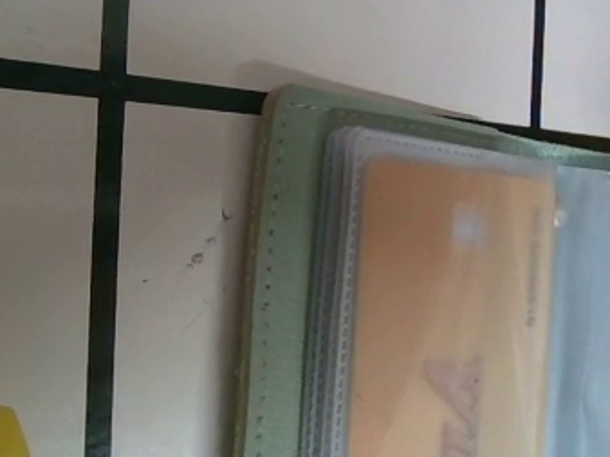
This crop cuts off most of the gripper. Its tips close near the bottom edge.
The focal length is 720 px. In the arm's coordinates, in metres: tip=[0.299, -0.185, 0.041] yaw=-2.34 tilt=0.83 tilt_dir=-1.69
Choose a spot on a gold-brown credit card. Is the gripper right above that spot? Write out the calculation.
Gold-brown credit card: pixel (455, 250)
Spot straight below the gripper: (249, 391)
Offset right in the image ≈ 0.040 m
Offset up in the image ≈ 0.021 m
Image right, in the arm's axes = (cos(yaw), sin(yaw)) = (cos(-2.34), sin(-2.34)) = (-0.696, -0.718)
Image up, in the arm's axes = (-sin(yaw), cos(yaw)) = (0.718, -0.696)
Move = offset right · image right + offset up · image up = 0.040 · (-0.696, -0.718) + 0.021 · (0.718, -0.696) = (-0.013, -0.043) m
Goal = tip + move = (0.299, -0.185) + (-0.013, -0.043) = (0.286, -0.228) m
Length of the move = √((-0.013)² + (-0.043)²) = 0.045 m
Lined up (within 0.02 m)? 0.045 ≥ 0.02, so no
